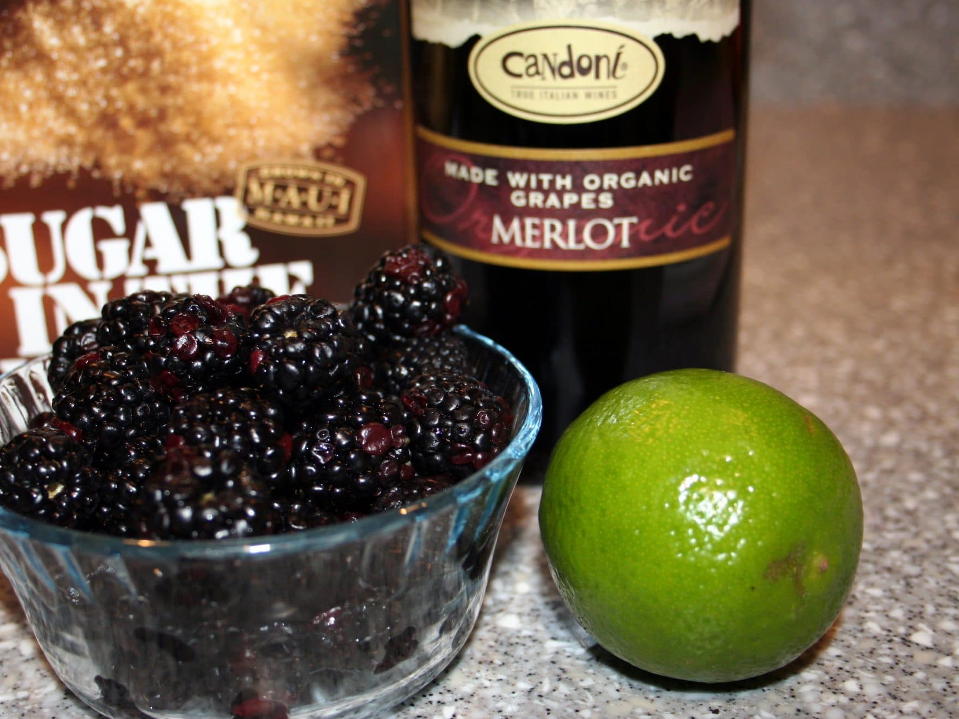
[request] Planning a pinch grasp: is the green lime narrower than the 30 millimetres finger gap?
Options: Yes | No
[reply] No
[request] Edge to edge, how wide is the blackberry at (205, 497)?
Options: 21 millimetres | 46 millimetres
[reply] 21 millimetres
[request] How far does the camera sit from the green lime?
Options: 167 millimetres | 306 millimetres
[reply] 306 millimetres
